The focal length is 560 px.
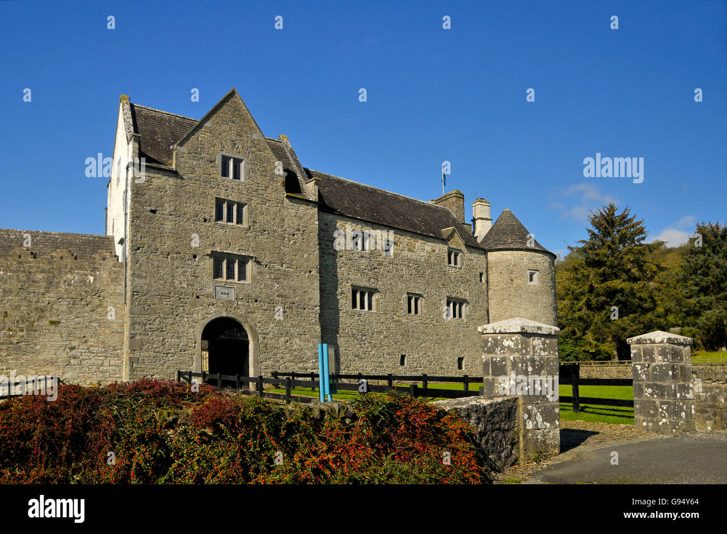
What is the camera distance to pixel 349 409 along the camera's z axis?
896 cm

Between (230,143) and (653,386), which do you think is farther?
(230,143)

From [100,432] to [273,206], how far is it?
1780 centimetres

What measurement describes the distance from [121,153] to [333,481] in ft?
67.7

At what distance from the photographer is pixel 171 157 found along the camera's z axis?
22594 mm

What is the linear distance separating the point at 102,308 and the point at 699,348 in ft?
153

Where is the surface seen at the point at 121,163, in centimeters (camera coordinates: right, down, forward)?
(-1010, -431, 2331)

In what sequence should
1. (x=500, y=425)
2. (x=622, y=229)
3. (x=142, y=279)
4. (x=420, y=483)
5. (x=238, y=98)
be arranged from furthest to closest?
(x=622, y=229), (x=238, y=98), (x=142, y=279), (x=500, y=425), (x=420, y=483)

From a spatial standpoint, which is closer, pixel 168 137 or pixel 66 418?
pixel 66 418

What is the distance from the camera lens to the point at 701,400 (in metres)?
12.0

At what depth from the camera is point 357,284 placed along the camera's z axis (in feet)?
90.6

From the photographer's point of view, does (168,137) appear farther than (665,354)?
Yes

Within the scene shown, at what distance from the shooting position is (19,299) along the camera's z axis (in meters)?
20.1

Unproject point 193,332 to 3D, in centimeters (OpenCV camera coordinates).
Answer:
(-651, 251, 2136)

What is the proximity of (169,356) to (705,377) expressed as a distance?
17.0 metres

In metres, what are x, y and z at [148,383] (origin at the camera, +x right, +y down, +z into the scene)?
(-4.26, 2.31, 11.07)

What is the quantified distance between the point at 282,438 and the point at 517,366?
13.2 feet

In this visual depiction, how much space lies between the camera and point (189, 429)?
25.8 feet

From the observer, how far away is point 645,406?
12.0m

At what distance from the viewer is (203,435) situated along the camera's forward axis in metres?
7.90

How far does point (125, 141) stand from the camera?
22844mm

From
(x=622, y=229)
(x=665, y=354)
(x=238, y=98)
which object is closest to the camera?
(x=665, y=354)
